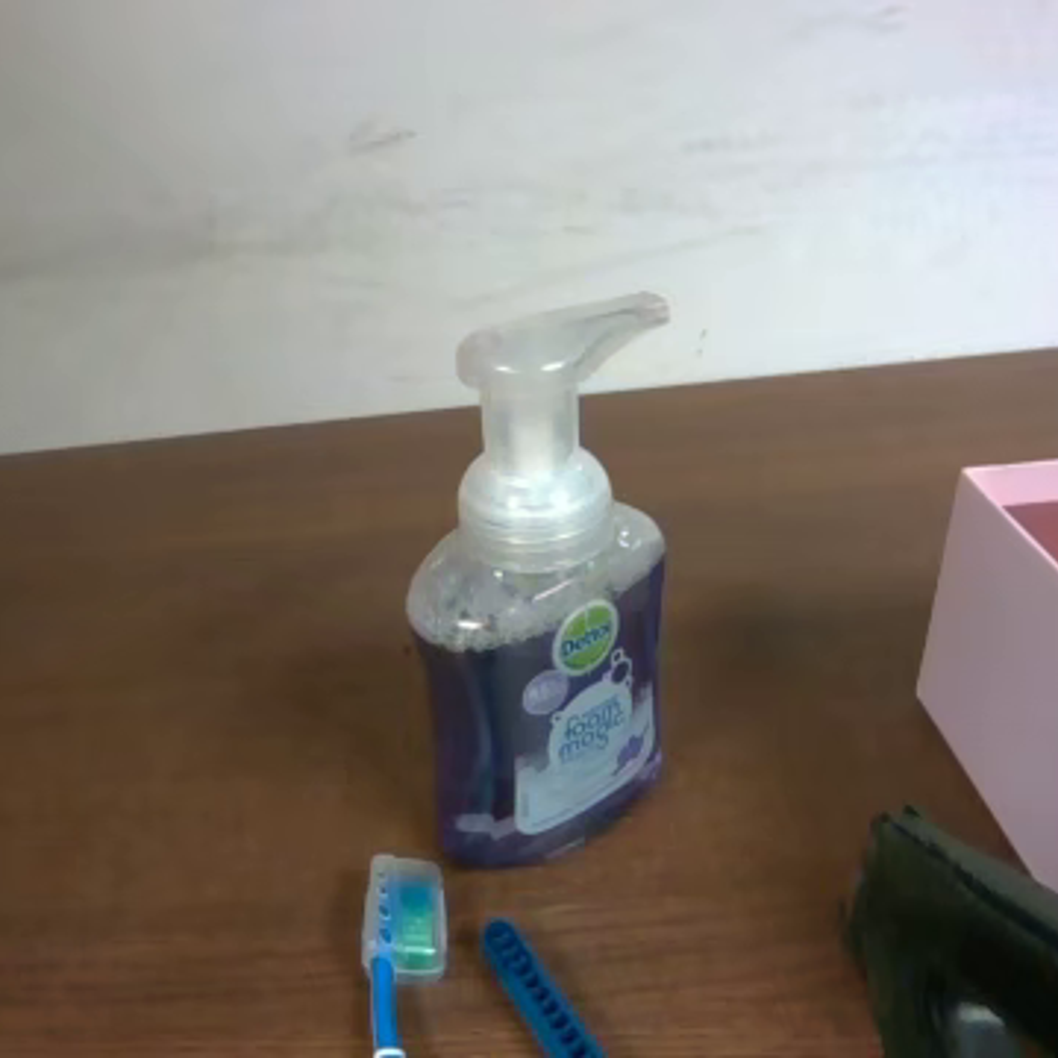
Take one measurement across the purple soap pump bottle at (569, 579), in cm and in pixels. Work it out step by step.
Actual size ≈ 7.0 cm
Endpoints: (416, 578), (660, 581)
Size in pixels = √((660 − 416)² + (581 − 578)²) = 244 px
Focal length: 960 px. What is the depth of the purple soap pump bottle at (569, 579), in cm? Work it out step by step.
Depth = focal length × actual size / size in pixels = 960 × 7.0 / 244 = 27.5 cm
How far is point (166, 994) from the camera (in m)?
0.280
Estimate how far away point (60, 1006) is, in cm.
28.0
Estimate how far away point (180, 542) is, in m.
0.518
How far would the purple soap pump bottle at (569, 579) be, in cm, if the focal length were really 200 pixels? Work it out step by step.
Depth = focal length × actual size / size in pixels = 200 × 7.0 / 244 = 5.7 cm
